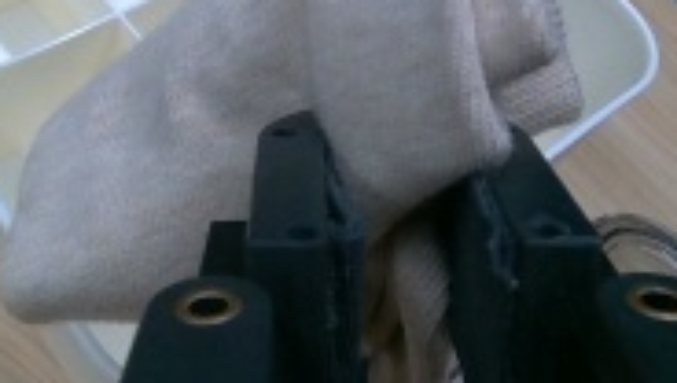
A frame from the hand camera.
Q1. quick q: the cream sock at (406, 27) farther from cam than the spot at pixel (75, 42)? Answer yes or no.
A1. no

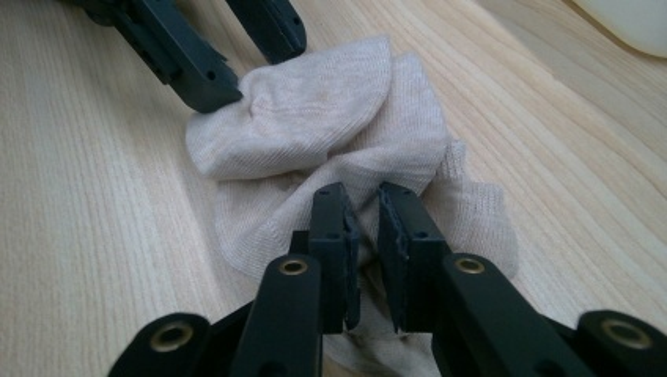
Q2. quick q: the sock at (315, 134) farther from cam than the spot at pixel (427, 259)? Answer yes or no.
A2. yes

